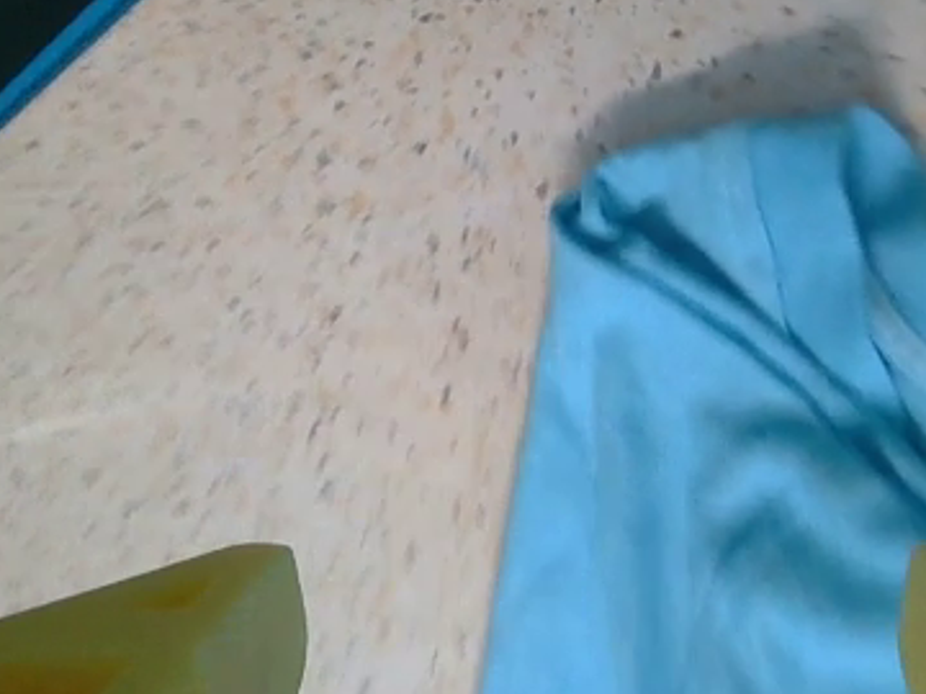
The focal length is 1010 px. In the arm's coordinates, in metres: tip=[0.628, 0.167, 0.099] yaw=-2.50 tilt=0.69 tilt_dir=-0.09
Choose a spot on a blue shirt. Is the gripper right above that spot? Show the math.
Blue shirt: pixel (785, 471)
Where the gripper would land: (869, 422)
Gap right in the picture ≈ -0.015 m
Gap up in the picture ≈ -0.010 m
Picture right, in the arm's axes = (cos(yaw), sin(yaw)) = (cos(-2.50), sin(-2.50)) = (-0.801, -0.598)
Picture up, in the arm's axes = (-sin(yaw), cos(yaw)) = (0.598, -0.801)
Move = gap right × picture right + gap up × picture up = -0.015 × (-0.801, -0.598) + (-0.010) × (0.598, -0.801) = (0.006, 0.017) m
New position = tip + move = (0.628, 0.167) + (0.006, 0.017) = (0.634, 0.184) m
Distance to move = √(0.006² + 0.017²) = 0.018 m
Lined up (within 0.02 m)? 0.018 < 0.02, so yes
